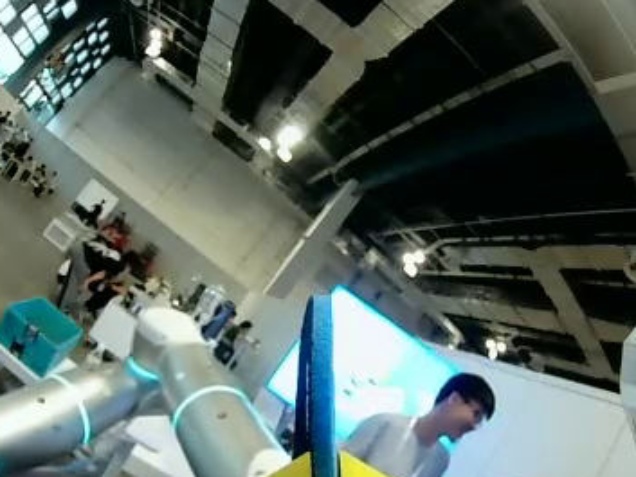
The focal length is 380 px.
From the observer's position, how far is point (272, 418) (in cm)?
339.3

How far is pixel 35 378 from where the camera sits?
3.563 ft

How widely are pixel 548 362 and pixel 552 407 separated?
477.7 centimetres

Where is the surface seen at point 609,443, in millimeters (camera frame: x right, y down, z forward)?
(1734, 1115, 1505)

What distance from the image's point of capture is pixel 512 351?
21.135 ft

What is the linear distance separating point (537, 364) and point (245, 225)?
20.415 ft

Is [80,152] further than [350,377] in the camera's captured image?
Yes

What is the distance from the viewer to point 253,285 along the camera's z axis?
7.096 metres

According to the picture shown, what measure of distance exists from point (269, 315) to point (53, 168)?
17.117 feet

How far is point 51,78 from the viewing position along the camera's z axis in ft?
19.317

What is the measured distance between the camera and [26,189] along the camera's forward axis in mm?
5878

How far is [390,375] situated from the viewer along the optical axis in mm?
1821

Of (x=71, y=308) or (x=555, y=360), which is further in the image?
(x=555, y=360)

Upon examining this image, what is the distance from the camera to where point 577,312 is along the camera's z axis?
4.921m

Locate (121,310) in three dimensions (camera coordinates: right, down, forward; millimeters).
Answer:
(-2075, 680, 3591)

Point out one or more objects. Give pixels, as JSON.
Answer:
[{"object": "insole", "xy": [321, 389]}]

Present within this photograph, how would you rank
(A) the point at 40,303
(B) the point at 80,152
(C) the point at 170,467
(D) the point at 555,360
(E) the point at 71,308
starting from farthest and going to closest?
1. (B) the point at 80,152
2. (D) the point at 555,360
3. (E) the point at 71,308
4. (C) the point at 170,467
5. (A) the point at 40,303

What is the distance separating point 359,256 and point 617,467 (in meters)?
6.517
